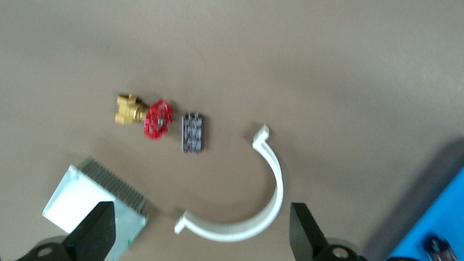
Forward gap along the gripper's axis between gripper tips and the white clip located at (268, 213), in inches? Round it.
Along where the gripper points, the separation between its tips and the white clip located at (268, 213) is 9 in.
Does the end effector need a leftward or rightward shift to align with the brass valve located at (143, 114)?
The brass valve located at (143, 114) is positioned to the gripper's left.
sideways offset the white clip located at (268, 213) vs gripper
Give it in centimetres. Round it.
The lateral move that lines the hand up with the white clip located at (268, 213) is 7 cm to the right.
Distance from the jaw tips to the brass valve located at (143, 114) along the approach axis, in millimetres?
The brass valve located at (143, 114) lies ahead of the gripper tips, along the gripper axis, by 219 mm.
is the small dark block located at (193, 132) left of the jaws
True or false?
true
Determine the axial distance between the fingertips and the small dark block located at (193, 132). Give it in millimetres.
Ignoring sideways offset, the small dark block located at (193, 132) is ahead of the fingertips along the gripper's axis by 212 mm.
